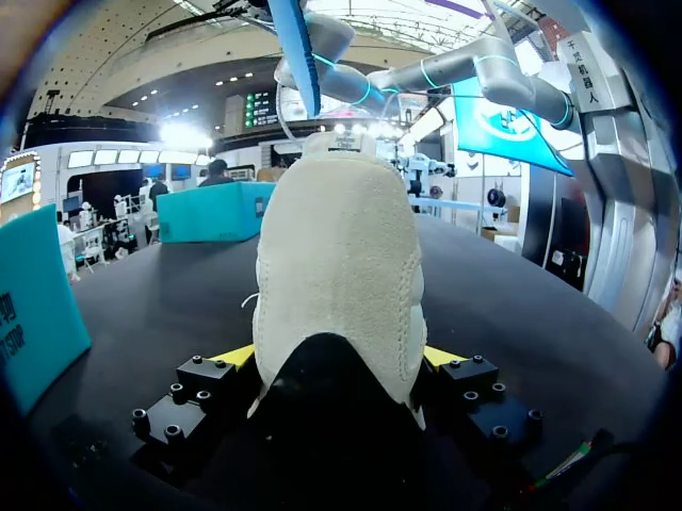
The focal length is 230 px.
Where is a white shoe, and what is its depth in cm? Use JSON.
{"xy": [339, 254], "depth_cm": 7.1}
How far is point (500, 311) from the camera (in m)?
0.20
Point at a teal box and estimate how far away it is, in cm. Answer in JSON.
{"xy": [221, 212], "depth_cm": 47.3}
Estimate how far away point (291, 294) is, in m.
0.07
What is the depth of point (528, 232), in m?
1.41
